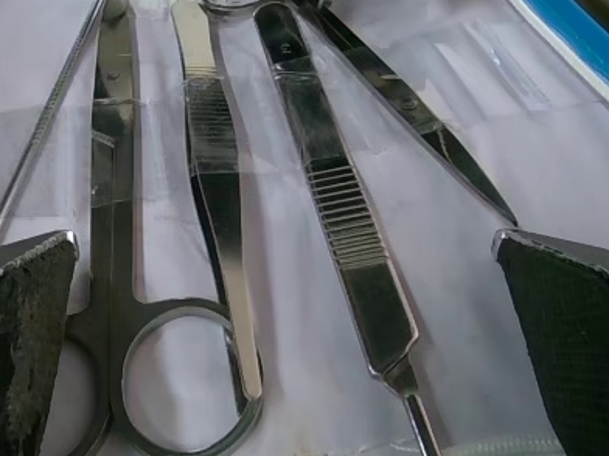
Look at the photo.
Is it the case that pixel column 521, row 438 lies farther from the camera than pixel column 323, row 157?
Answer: no
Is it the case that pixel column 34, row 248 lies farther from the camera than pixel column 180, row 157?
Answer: no
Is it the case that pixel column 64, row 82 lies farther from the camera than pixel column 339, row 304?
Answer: yes
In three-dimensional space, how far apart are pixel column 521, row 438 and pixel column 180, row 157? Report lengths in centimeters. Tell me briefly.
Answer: My estimate is 7.5cm.
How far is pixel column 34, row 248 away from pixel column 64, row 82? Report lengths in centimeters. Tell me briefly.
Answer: Around 5.7cm, point to point.
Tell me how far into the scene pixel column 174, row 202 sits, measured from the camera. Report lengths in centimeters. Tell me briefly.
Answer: About 11.1cm.
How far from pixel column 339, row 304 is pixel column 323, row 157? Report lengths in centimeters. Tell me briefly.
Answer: My estimate is 3.2cm.
